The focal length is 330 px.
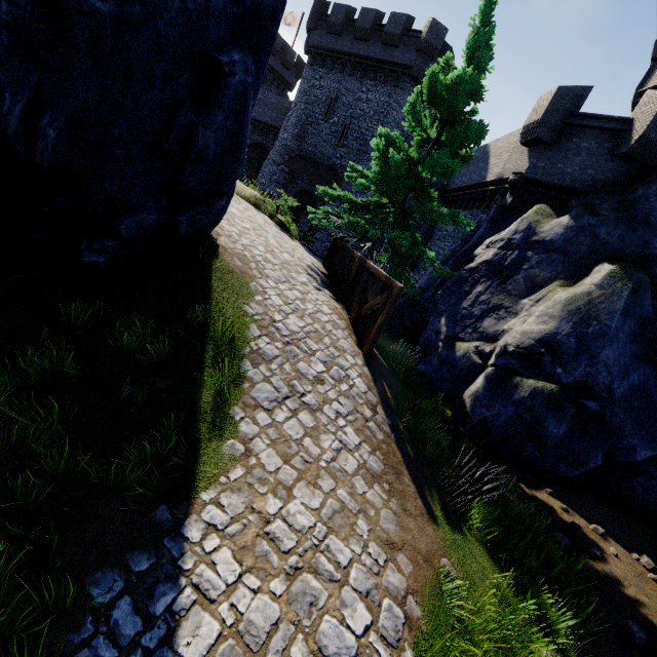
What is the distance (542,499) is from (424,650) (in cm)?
581

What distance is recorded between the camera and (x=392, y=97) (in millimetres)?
24297

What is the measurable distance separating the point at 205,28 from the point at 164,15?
656mm

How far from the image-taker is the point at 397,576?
4.12 metres

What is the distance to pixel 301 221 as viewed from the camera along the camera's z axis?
3472cm

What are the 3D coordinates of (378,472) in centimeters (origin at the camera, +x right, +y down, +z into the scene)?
(83, 240, 547)

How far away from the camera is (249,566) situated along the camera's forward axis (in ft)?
11.8

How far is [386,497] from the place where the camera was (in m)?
5.12

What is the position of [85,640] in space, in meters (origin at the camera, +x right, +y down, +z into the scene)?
(-2.04, 2.61, 2.75)

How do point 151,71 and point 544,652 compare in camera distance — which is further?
point 544,652

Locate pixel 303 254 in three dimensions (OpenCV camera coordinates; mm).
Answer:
(-965, -2857, 12609)

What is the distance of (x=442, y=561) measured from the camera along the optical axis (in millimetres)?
4691

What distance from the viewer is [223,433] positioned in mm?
4863

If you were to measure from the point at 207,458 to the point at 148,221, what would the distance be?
12.9 ft

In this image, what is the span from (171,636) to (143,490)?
4.68 feet

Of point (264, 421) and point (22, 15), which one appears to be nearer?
point (22, 15)

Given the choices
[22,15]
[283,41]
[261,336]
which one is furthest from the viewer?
[283,41]

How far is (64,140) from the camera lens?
3729 mm

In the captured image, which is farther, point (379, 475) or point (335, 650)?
point (379, 475)

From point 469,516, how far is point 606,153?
13.9 metres

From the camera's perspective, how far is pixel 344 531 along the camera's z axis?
4254mm

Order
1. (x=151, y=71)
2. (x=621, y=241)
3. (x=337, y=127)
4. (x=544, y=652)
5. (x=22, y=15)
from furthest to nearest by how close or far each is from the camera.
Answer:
(x=337, y=127) > (x=621, y=241) > (x=544, y=652) > (x=151, y=71) > (x=22, y=15)

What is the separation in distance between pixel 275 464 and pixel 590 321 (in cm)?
943
